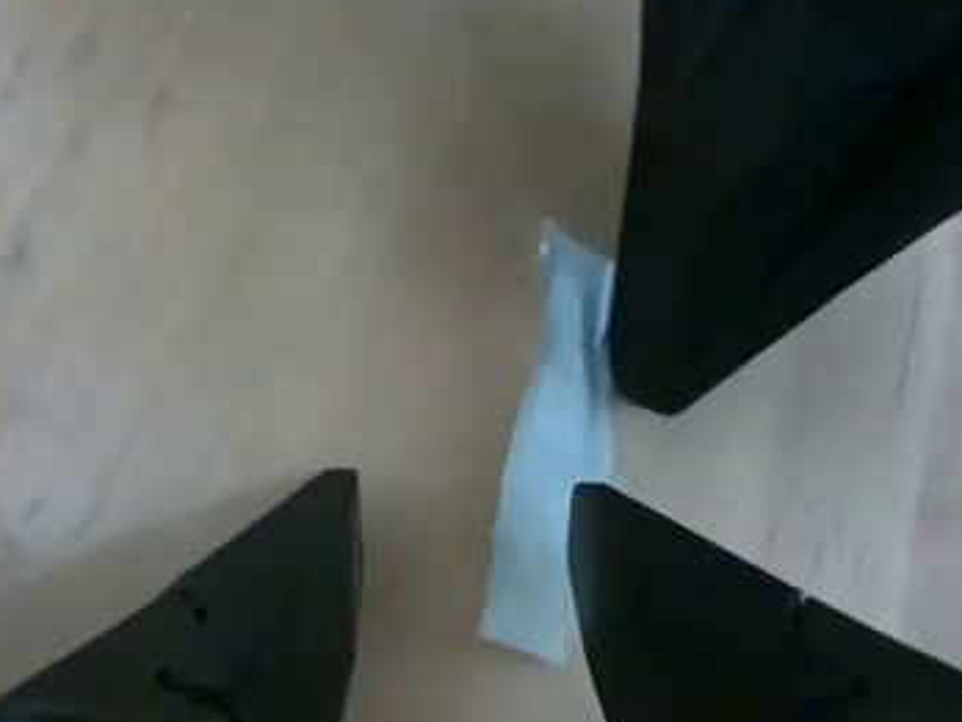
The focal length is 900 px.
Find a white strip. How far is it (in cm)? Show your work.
Location: (562, 441)
Edges: (528, 654), (593, 253)
Size in the image = sqrt((593 - 528)^2 + (654 - 253)^2) = 406 px
True size: about 5.7 cm
Depth = focal length * true size / size in the image = 900 * 5.7 / 406 = 12.6 cm
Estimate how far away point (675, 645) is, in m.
0.077
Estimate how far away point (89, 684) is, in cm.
6.0
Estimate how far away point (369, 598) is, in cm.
10.6
